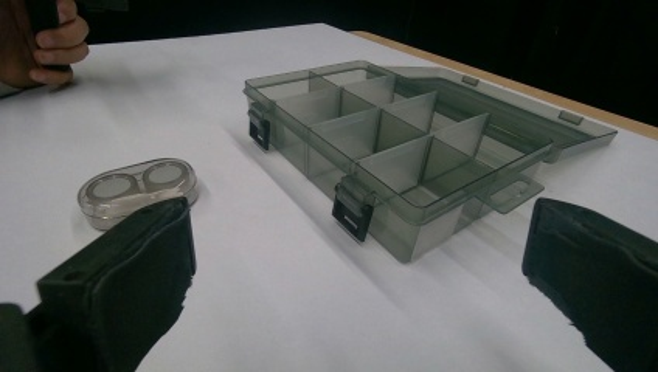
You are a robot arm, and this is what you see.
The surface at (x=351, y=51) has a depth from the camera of 51 centimeters.
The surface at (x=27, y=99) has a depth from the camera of 33 centimeters.
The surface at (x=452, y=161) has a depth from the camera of 21 centimeters.
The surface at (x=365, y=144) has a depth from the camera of 26 centimeters.
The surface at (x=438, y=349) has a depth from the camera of 15 centimeters.
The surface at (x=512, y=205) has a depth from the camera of 17 centimeters.
